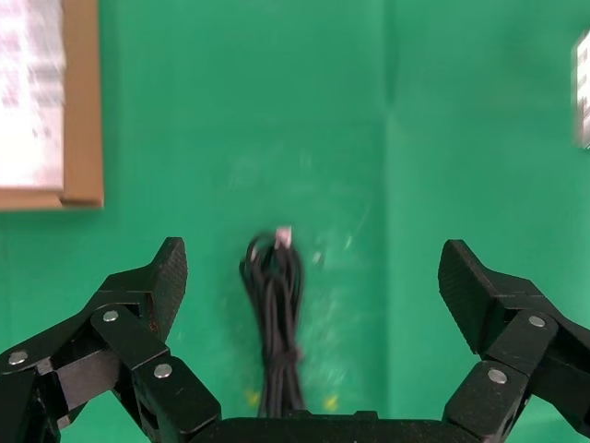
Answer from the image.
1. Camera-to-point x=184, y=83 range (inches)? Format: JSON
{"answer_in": 12.4}
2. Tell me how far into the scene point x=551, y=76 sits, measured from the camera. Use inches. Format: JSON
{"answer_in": 11.1}
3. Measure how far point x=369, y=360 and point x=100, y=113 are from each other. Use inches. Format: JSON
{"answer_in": 11.4}
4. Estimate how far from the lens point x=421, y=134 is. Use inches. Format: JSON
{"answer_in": 11.5}
